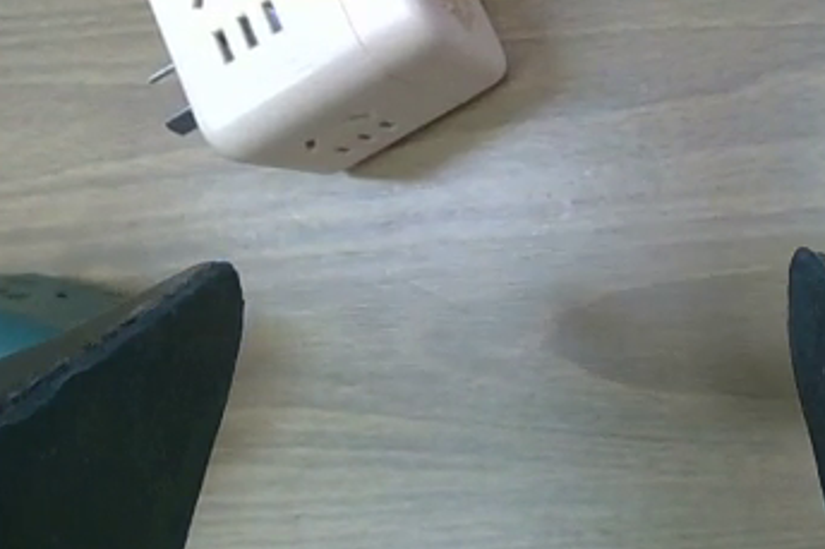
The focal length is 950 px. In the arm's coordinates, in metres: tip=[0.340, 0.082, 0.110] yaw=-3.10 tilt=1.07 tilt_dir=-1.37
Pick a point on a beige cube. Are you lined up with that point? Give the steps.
Beige cube: at (317, 10)
Going straight down, the gripper lands at: (624, 293)
Offset right in the image ≈ -0.050 m
Offset up in the image ≈ 0.057 m
Image right, in the arm's axes = (cos(yaw), sin(yaw)) = (cos(-3.10), sin(-3.10)) = (-0.999, -0.042)
Image up, in the arm's axes = (-sin(yaw), cos(yaw)) = (0.042, -0.999)
Move = offset right × image right + offset up × image up = -0.050 × (-0.999, -0.042) + 0.057 × (0.042, -0.999) = (0.052, -0.055) m
Goal = tip + move = (0.340, 0.082) + (0.052, -0.055) = (0.392, 0.027) m
Distance to move = √(0.052² + (-0.055)²) = 0.076 m
Lined up (within 0.02 m)? 0.076 ≥ 0.02, so no
